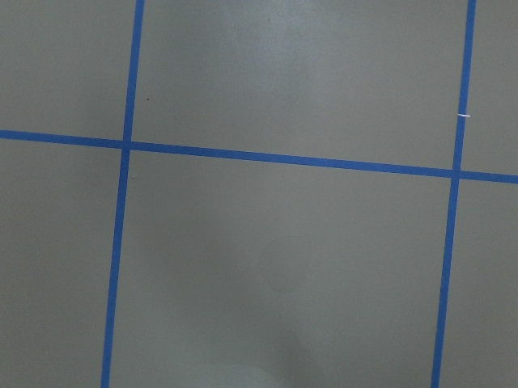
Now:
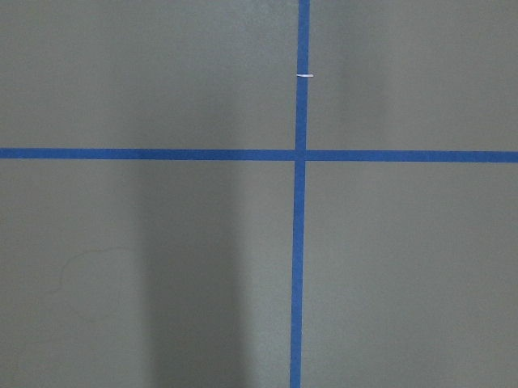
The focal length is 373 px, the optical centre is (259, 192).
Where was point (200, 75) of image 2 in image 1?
[386, 108]
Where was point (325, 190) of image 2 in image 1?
[472, 201]
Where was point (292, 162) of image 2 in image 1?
[449, 179]
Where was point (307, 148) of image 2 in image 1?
[462, 169]
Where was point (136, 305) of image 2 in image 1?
[320, 282]
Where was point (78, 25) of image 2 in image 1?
[295, 60]
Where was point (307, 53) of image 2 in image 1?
[466, 99]
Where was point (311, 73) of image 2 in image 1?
[468, 114]
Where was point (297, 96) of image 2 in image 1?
[456, 130]
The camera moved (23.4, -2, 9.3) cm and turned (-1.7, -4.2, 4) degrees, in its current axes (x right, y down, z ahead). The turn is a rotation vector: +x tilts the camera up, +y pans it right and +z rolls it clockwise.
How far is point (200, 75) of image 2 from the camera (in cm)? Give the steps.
Match in image 1: (386, 108)
Lens distortion: small
Corrected for the turn = (386, 108) rotated by (1.7, 4.2, -4) degrees = (412, 84)
Disparity in x = 412 − 200 = 212 px
Pixels from centre = 412 − 259 = 153 px
Depth = (focal length × move right − pixels from centre × move ahead) / disparity = (373 × 23.4 − 153 × 9.3) / 212 = (8728.2 − 1422.9) / 212 = 7305.3 / 212 = 34.5 cm
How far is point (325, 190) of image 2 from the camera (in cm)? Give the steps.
Match in image 1: (472, 201)
Lens distortion: small
Corrected for the turn = (472, 201) rotated by (1.7, 4.2, -4) degrees = (510, 174)
Disparity in x = 510 − 325 = 185 px
Pixels from centre = 510 − 259 = 251 px
Depth = (focal length × move right − pixels from centre × move ahead) / disparity = (373 × 23.4 − 251 × 9.3) / 185 = (8728.2 − 2334.3) / 185 = 6393.9 / 185 = 34.6 cm
